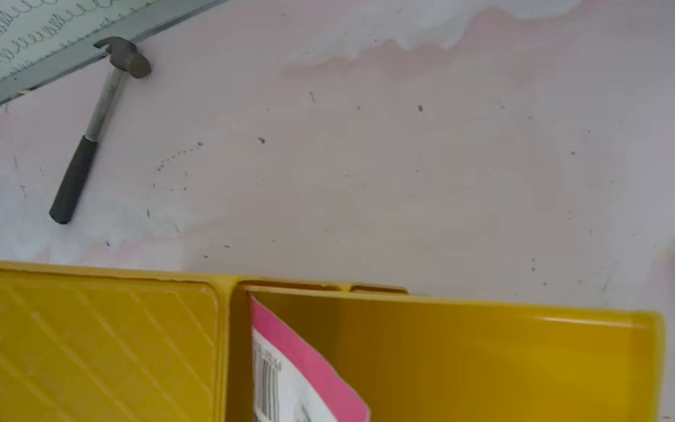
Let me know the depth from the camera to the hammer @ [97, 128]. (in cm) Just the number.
45.9
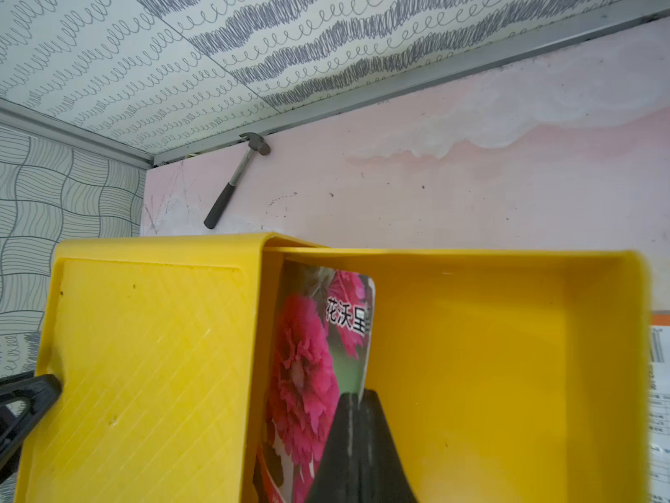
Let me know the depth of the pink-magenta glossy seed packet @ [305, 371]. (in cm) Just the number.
12.7
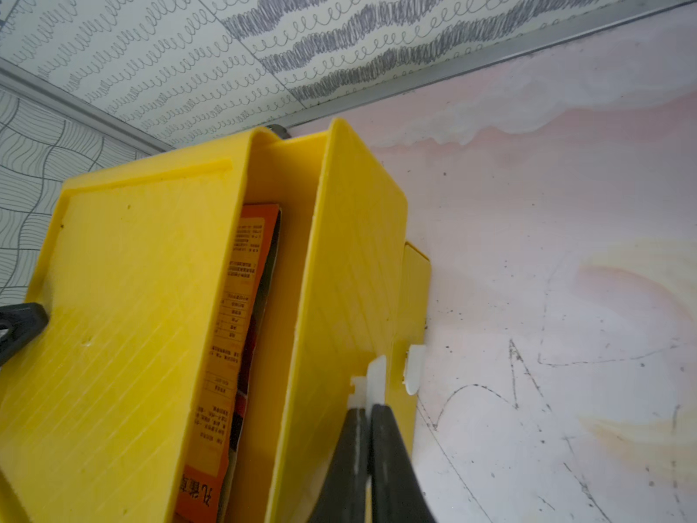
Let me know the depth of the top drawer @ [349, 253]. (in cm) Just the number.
10.6
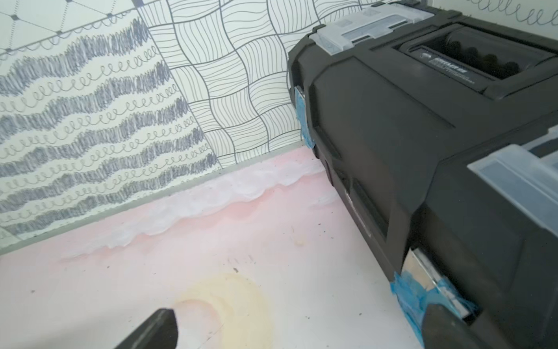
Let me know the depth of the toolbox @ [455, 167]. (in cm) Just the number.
14.1
